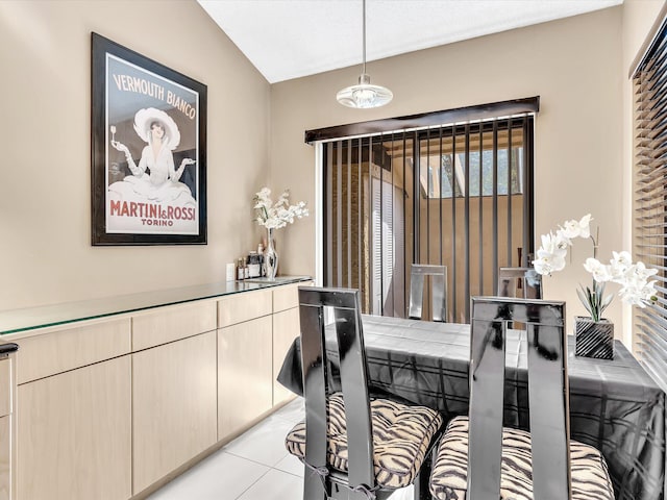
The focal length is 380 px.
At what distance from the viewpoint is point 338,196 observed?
3.37 meters

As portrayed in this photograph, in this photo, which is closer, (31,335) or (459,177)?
(31,335)

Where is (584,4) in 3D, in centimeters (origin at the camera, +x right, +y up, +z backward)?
(157, 154, -241)

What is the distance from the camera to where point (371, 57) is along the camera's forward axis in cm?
309

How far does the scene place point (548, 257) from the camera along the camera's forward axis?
5.27 ft

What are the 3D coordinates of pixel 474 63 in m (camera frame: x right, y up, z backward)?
(1.03, 1.36, -2.79)

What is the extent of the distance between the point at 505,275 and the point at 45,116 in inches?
106

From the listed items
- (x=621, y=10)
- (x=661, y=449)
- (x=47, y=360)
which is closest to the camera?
(x=661, y=449)

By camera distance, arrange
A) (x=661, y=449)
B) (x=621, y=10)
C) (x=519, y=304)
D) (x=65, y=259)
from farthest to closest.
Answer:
(x=621, y=10) → (x=65, y=259) → (x=661, y=449) → (x=519, y=304)

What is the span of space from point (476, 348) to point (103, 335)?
1.55 meters

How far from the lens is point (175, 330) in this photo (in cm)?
205

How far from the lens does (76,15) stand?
2.03 metres

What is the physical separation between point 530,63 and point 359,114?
50.5 inches

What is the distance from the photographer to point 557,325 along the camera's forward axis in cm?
103

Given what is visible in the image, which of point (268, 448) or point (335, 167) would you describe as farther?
point (335, 167)

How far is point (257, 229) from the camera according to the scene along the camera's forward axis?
11.1ft

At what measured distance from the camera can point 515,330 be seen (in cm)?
204

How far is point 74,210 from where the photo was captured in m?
2.04

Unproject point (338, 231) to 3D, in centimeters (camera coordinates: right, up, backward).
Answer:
(4, 16, -338)

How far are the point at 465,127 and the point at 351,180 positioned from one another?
98cm

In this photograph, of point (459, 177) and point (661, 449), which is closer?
point (661, 449)

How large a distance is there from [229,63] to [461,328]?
2.62 meters

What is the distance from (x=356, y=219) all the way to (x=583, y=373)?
6.90 ft
